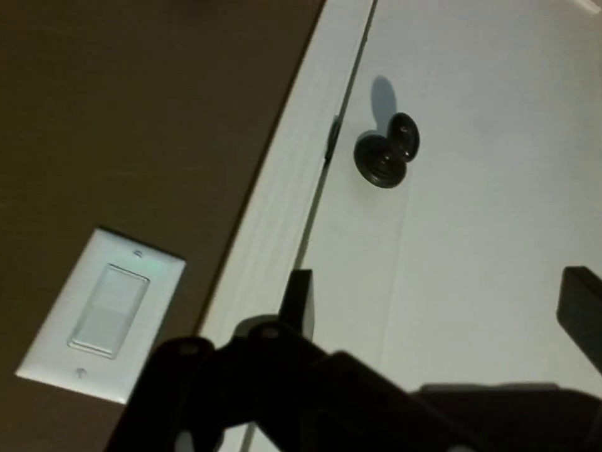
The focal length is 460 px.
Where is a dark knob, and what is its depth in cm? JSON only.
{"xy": [385, 151], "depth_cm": 52.6}
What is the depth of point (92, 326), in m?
0.34
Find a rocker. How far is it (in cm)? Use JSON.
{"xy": [108, 311], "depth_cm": 35.3}
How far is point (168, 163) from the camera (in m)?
0.42
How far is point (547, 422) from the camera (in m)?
0.09
